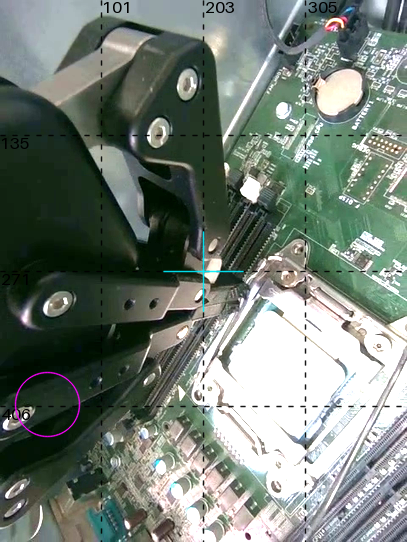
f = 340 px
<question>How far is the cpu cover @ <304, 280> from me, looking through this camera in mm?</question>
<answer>That's 148 mm.</answer>
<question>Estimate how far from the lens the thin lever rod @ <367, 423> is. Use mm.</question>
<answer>Somewhere near 132 mm.</answer>
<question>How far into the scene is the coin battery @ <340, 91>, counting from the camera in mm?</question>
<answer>It's about 143 mm away.</answer>
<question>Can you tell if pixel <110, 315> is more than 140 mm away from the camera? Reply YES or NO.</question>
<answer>NO</answer>
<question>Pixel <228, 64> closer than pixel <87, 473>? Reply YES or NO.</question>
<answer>YES</answer>
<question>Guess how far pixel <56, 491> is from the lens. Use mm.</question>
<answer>I'd say 207 mm.</answer>
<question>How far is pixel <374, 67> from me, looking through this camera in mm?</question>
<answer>Its depth is about 141 mm.</answer>
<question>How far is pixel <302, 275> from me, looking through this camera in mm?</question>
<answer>Its depth is about 148 mm.</answer>
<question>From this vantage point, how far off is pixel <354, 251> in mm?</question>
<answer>That's 141 mm.</answer>
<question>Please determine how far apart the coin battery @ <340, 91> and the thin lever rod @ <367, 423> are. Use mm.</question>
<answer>Roughly 138 mm in a straight line.</answer>
